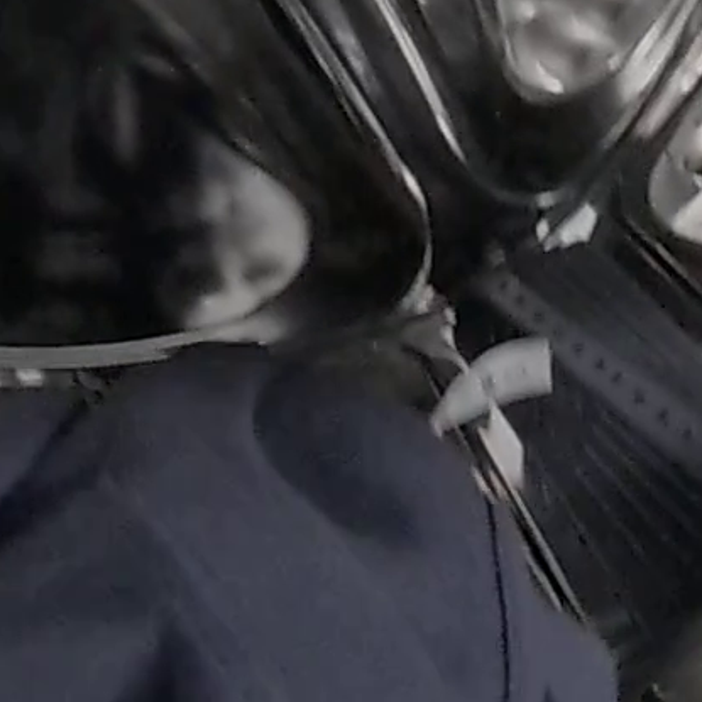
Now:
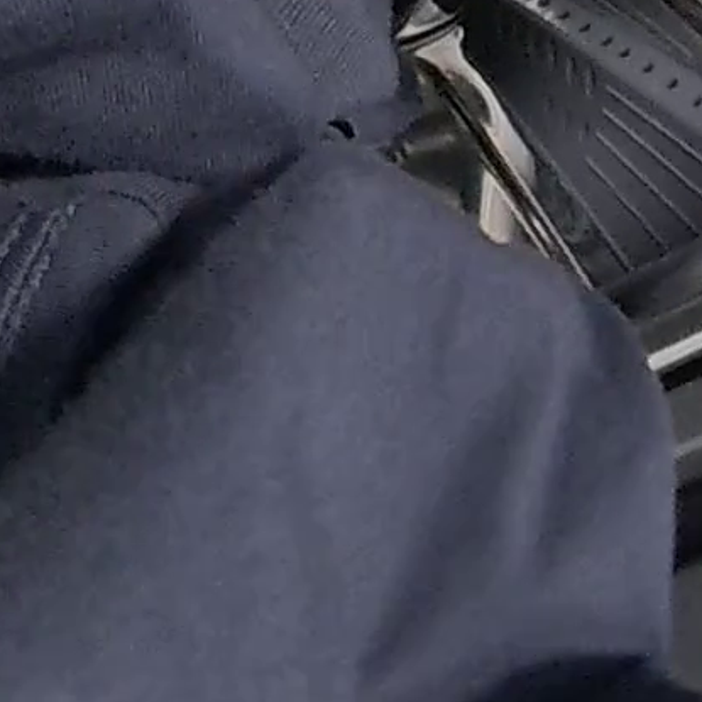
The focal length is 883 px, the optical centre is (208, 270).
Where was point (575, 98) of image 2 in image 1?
[572, 421]
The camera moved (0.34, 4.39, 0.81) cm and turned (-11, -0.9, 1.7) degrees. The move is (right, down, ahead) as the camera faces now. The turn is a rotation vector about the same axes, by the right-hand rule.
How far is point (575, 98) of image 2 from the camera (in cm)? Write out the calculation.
Same point in image 1: (572, 421)
Lens distortion: too large to triangulate
Depth ≈ 26.3 cm
